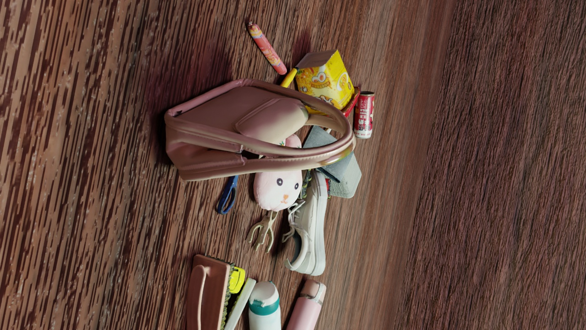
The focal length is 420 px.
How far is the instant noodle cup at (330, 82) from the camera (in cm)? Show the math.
Edges: (297, 64), (358, 97)
True span ≈ 14.5 cm
Apparent span = sqrt((358 - 297)^2 + (97 - 64)^2) = 69 px
Distance from the camera = focal length * true span / apparent span = 420 * 14.5 / 69 = 88.3 cm
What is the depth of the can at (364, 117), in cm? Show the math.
Edges: (365, 91), (361, 138)
True span ≈ 14.1 cm
Apparent span = sqrt((365 - 361)^2 + (138 - 91)^2) = 47 px
Distance from the camera = focal length * true span / apparent span = 420 * 14.1 / 47 = 126.0 cm
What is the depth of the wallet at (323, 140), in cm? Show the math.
Edges: (306, 139), (347, 169)
True span ≈ 11.6 cm
Apparent span = sqrt((347 - 306)^2 + (169 - 139)^2) = 51 px
Distance from the camera = focal length * true span / apparent span = 420 * 11.6 / 51 = 95.5 cm
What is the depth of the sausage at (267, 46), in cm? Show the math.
Edges: (249, 21), (285, 74)
True span ≈ 11.1 cm
Apparent span = sqrt((285 - 249)^2 + (74 - 21)^2) = 64 px
Distance from the camera = focal length * true span / apparent span = 420 * 11.1 / 64 = 72.8 cm
